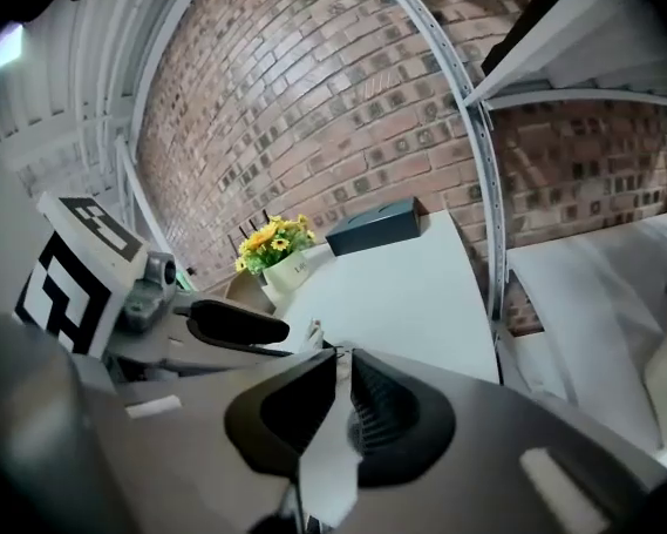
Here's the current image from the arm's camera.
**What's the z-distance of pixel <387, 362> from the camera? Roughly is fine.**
8 centimetres

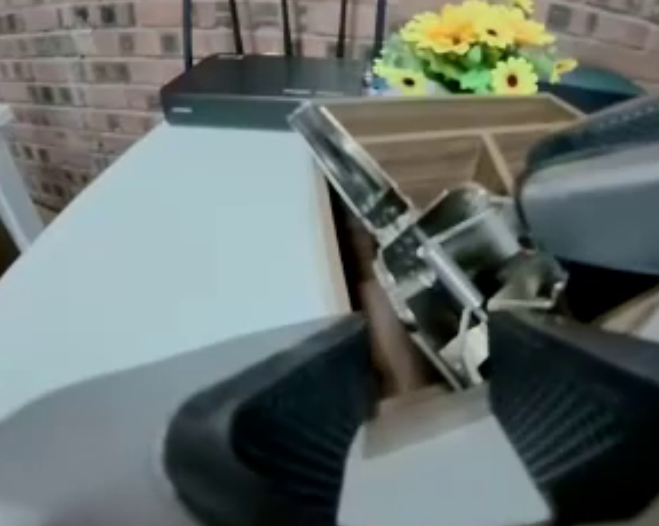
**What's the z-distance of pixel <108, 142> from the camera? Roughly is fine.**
76 centimetres

